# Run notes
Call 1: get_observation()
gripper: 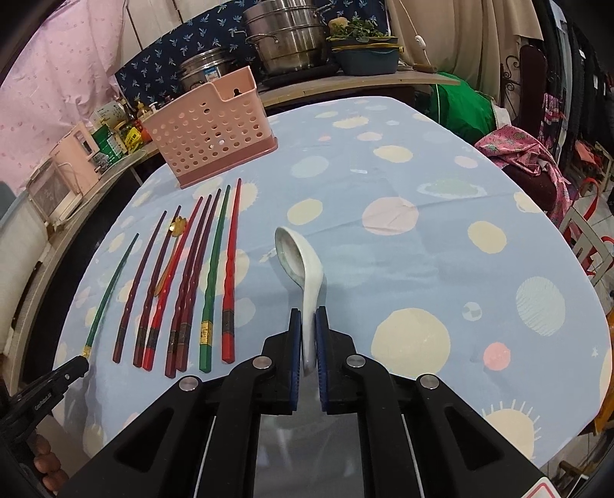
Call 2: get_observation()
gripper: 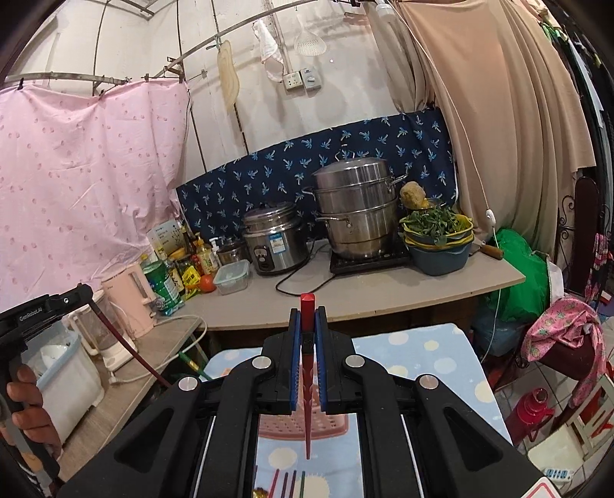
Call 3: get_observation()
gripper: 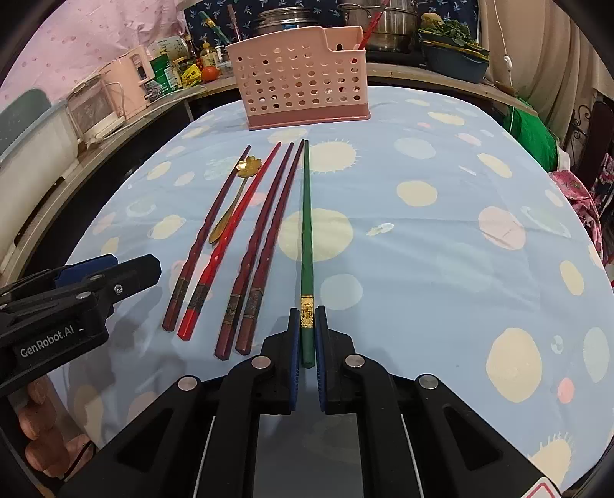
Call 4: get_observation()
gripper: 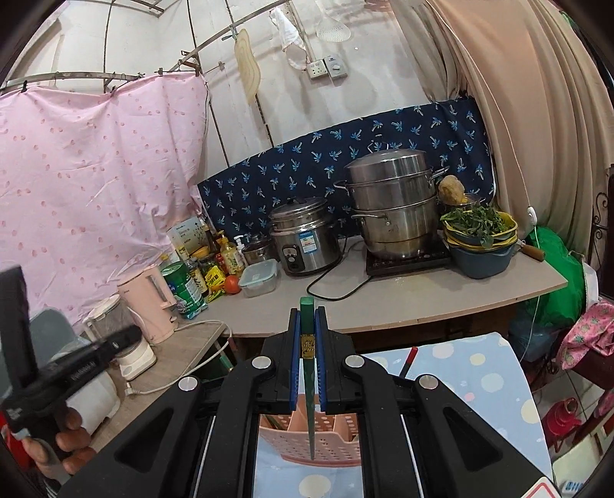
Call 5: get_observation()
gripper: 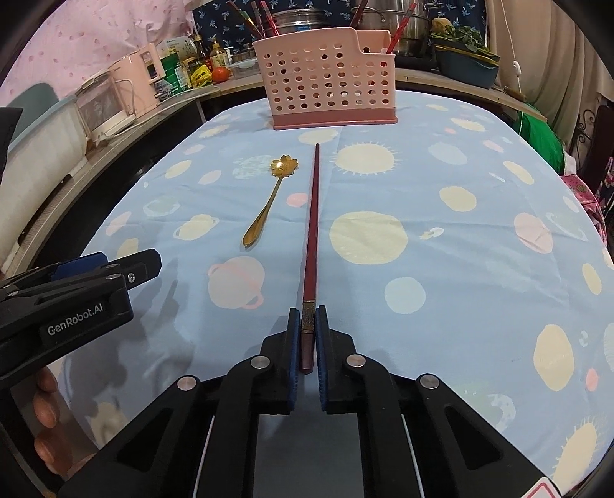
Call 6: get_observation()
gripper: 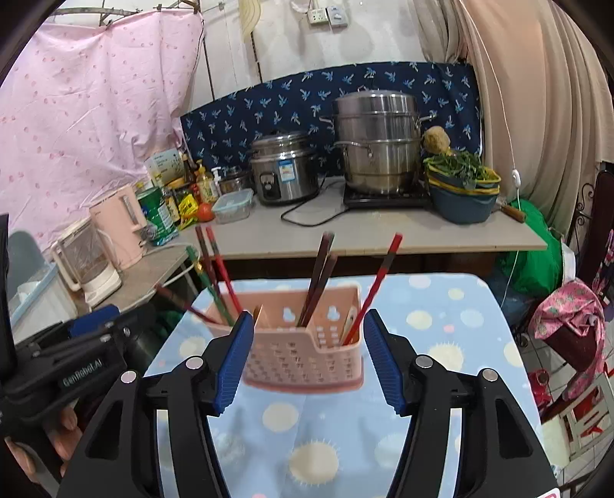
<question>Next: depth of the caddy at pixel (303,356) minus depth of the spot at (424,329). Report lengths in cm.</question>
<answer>Approximately -10.2 cm.</answer>
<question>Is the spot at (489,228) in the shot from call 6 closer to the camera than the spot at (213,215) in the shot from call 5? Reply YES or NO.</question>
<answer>NO.</answer>
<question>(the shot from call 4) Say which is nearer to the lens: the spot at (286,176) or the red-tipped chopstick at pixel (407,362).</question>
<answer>The red-tipped chopstick at pixel (407,362).</answer>
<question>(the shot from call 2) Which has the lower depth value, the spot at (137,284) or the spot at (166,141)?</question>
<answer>The spot at (137,284).</answer>
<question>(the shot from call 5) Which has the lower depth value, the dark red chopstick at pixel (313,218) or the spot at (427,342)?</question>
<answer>The spot at (427,342).</answer>
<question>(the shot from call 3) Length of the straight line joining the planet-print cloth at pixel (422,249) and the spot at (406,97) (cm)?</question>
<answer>Approximately 40.1 cm.</answer>
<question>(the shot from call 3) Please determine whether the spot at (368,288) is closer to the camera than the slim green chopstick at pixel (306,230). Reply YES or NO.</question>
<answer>YES.</answer>
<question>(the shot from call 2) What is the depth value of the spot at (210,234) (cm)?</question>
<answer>Approximately 129.0 cm.</answer>
